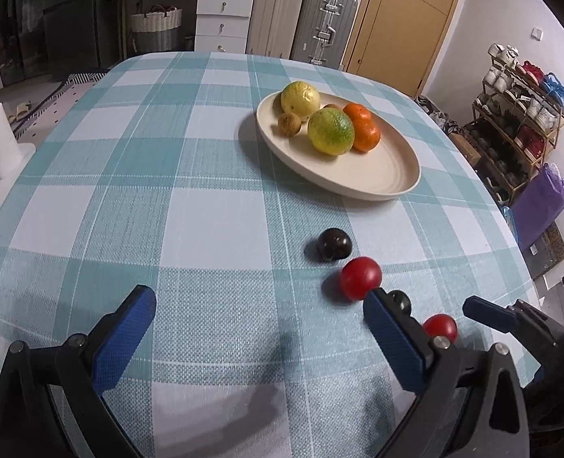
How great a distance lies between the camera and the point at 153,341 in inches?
5.26

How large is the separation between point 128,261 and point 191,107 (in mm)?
232

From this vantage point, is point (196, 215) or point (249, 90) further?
point (249, 90)

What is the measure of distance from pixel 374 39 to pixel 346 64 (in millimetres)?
437

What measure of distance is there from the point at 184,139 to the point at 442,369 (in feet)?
0.95

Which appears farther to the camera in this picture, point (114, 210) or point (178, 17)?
point (178, 17)

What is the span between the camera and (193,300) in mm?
158

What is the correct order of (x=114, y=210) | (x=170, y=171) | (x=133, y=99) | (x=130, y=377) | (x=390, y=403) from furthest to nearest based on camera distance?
(x=133, y=99)
(x=170, y=171)
(x=114, y=210)
(x=390, y=403)
(x=130, y=377)

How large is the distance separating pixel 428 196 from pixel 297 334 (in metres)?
0.26

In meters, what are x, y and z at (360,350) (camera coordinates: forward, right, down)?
(0.164, 0.060, 0.091)

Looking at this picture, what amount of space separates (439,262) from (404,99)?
20.51 inches

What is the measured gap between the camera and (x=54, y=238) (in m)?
0.15

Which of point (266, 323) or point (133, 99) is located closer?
point (266, 323)

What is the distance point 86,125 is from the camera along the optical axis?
0.23m

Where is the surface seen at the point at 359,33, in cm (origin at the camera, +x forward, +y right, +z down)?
(179.0, 81.0, -188.0)

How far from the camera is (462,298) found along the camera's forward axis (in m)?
0.21

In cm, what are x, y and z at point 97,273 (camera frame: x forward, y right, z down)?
(14.5, -13.5, 3.6)

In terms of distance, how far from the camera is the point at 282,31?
131.0 cm

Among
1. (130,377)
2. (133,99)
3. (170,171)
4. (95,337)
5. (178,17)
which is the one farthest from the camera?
(178,17)

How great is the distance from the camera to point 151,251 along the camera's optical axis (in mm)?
169

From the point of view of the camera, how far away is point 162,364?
0.13 m

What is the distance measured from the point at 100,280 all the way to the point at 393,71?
9.798ft

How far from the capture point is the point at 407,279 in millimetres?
211
